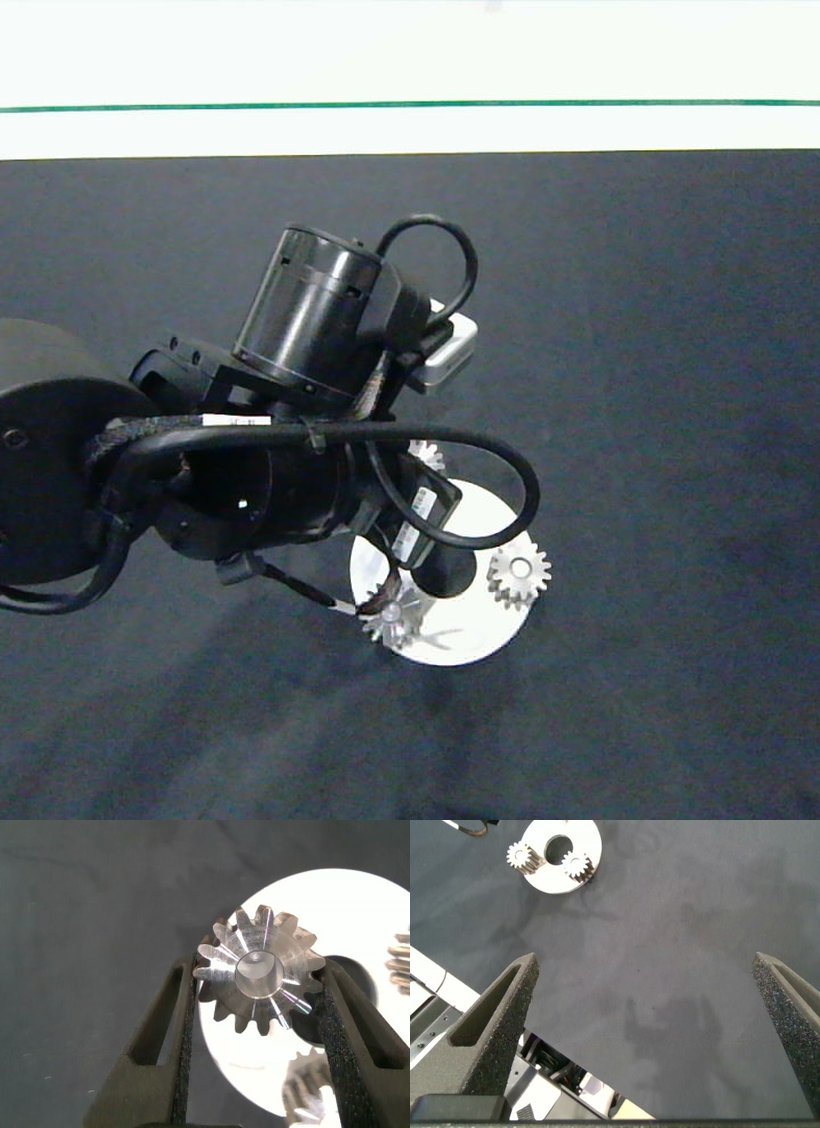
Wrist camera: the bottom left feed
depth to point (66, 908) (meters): 0.18
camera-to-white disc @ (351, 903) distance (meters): 0.17
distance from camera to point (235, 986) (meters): 0.11
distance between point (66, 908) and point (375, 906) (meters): 0.16
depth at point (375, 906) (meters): 0.17
